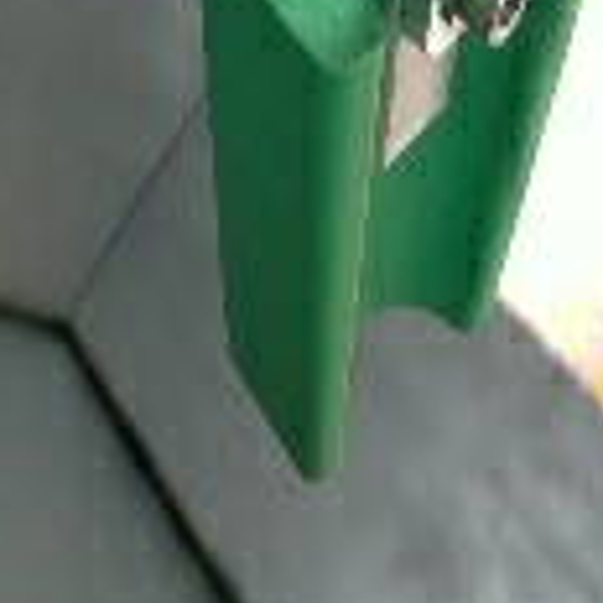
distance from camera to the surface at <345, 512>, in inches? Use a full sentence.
In this image, the depth of the surface at <345, 512> is roughly 14.6 in.
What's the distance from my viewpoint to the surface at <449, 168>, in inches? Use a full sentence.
The surface at <449, 168> has a depth from the camera of 6.4 in.
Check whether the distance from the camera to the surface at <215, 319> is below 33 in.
Yes
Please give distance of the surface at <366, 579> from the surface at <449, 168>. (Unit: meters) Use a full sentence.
A straight line from the surface at <366, 579> to the surface at <449, 168> would be 0.221 m long.
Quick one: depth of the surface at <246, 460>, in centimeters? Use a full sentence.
In camera coordinates, the surface at <246, 460> has a depth of 38.2 cm.
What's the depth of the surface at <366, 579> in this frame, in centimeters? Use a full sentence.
The surface at <366, 579> lies at roughly 35.5 cm from the camera.
